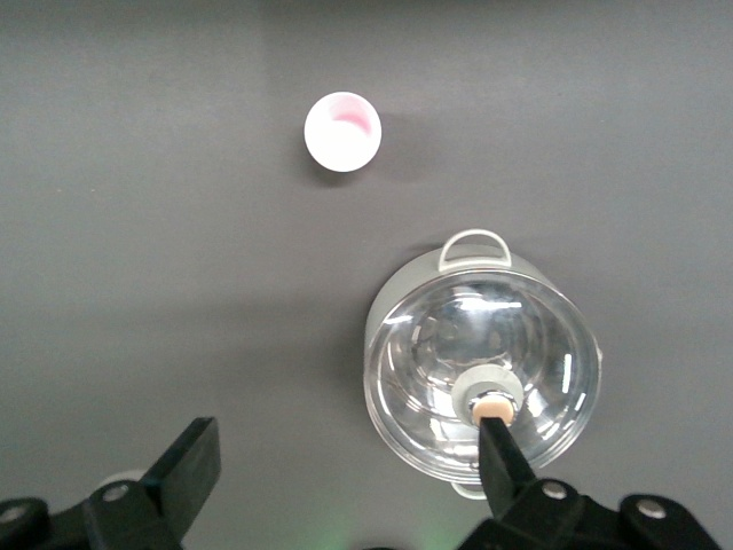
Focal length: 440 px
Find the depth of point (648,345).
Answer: 575 mm
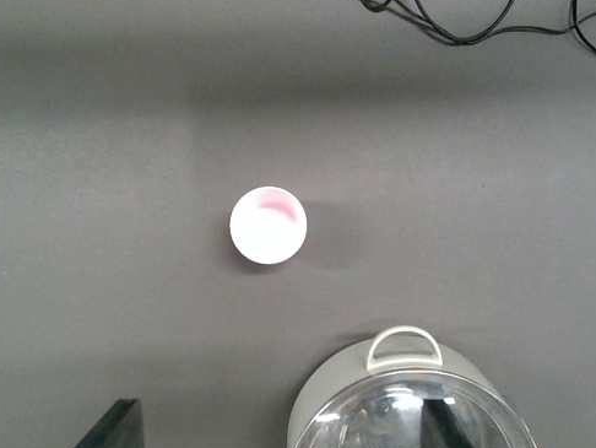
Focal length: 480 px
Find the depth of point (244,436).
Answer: 558 mm
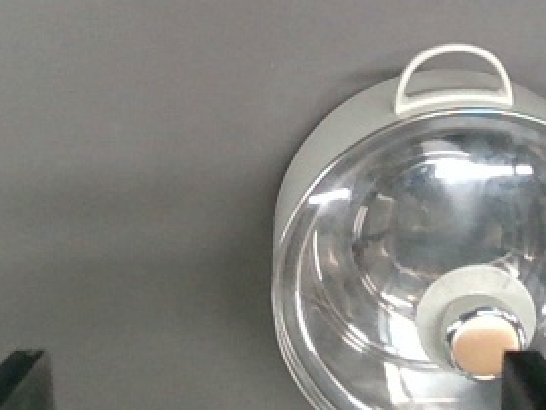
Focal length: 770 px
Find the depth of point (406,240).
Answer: 583 mm
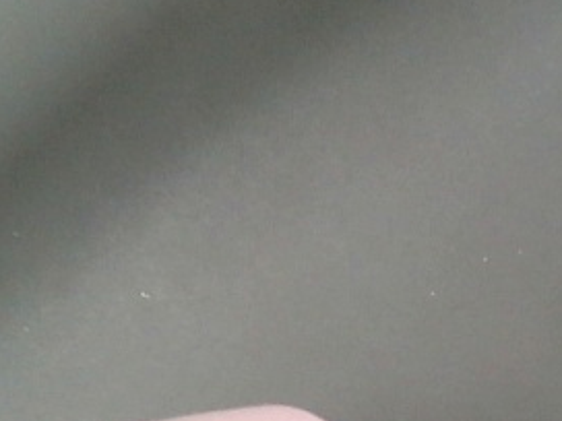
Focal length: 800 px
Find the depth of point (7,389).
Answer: 638 mm
